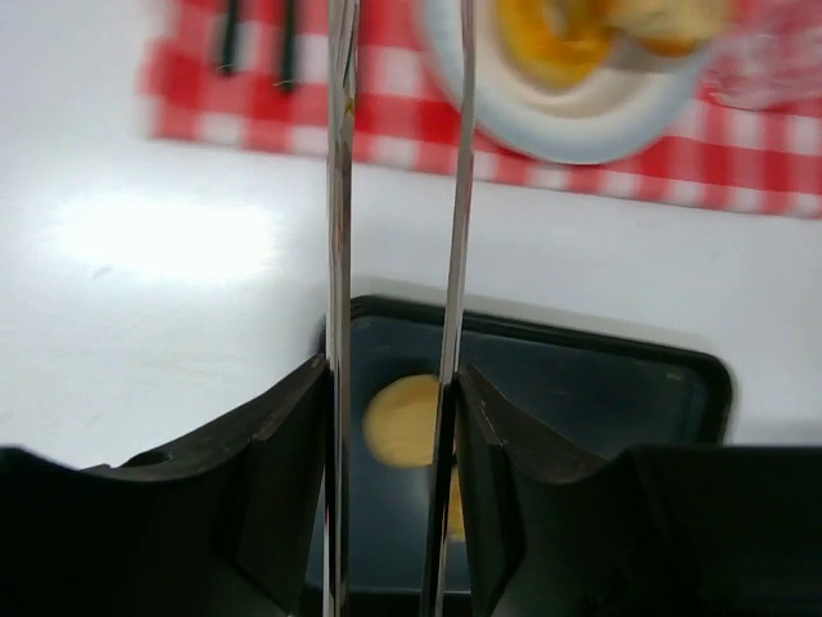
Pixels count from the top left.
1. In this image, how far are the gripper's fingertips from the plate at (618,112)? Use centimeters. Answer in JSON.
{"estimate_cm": 29.2}
